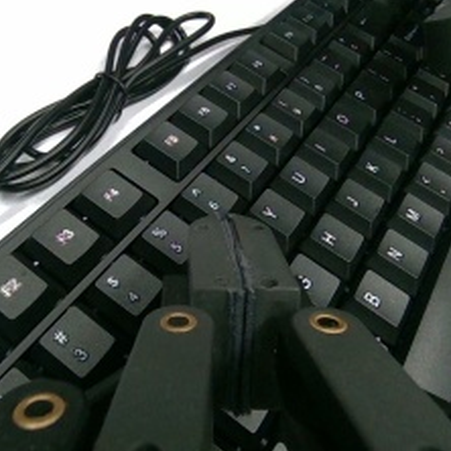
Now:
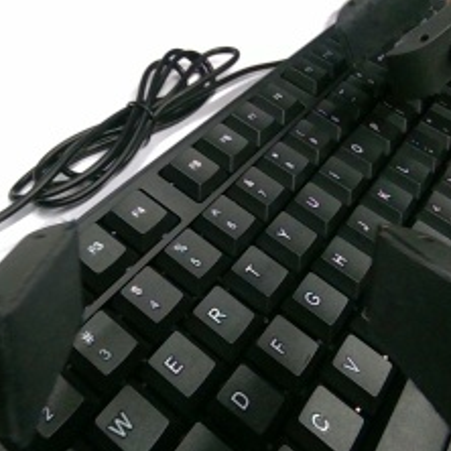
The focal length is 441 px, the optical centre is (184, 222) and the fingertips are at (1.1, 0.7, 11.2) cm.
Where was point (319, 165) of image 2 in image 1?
[304, 137]
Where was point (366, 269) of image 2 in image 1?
[357, 248]
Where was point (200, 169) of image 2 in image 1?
[177, 145]
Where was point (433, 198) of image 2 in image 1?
[422, 169]
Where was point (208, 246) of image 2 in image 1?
[189, 229]
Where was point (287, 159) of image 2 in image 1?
[270, 132]
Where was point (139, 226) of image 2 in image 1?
[112, 210]
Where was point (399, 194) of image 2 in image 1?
[387, 166]
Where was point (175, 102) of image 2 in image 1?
[147, 72]
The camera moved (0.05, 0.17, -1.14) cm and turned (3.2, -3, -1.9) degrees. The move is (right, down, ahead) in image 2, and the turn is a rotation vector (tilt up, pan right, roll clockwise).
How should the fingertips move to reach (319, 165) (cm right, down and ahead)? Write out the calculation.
Match in image 1: (304, 137)
Lens distortion: small
With the camera's turn undone = (304, 137) rotated by (-3.2, 3, 1.9) degrees = (330, 166)
Disparity in x = 330 - 319 = 11 px
Pixels from centre = 330 - 184 = 146 px
Depth = (focal length · move right - pixels from centre · move ahead) / disparity = (441 · 0.05 - 146 · (-1.14)) / 11 = (22.05 - (-166.44)) / 11 = 188.49 / 11 = 17.1 cm
Right of the camera = (x - centre x) · depth / focal length = (319 - 184) · 17.1 / 441 = 5.2 cm
Down from the camera = (y - centre y) · depth / focal length = (165 - 222) · 17.1 / 441 = -2.2 cm
Offset = (right, down, depth) - fingertips = (5.2, -2.2, 17.1) - (1.1, 0.7, 11.2) = (4.1, -2.9, 5.9) cm
Between the fingers? no
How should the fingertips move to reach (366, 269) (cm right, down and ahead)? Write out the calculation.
Match in image 1: (357, 248)
Lens distortion: small
With the camera's turn undone = (357, 248) rotated by (-3.2, 3, 1.9) degrees = (384, 280)
Disparity in x = 384 - 366 = 18 px
Pixels from centre = 384 - 184 = 200 px
Depth = (focal length · move right - pixels from centre · move ahead) / disparity = (441 · 0.05 - 200 · (-1.14)) / 18 = (22.05 - (-228)) / 18 = 250.05 / 18 = 13.9 cm
Right of the camera = (x - centre x) · depth / focal length = (366 - 184) · 13.9 / 441 = 5.7 cm
Down from the camera = (y - centre y) · depth / focal length = (269 - 222) · 13.9 / 441 = 1.5 cm
Offset = (right, down, depth) - fingertips = (5.7, 1.5, 13.9) - (1.1, 0.7, 11.2) = (4.6, 0.8, 2.7) cm
Between the fingers? no
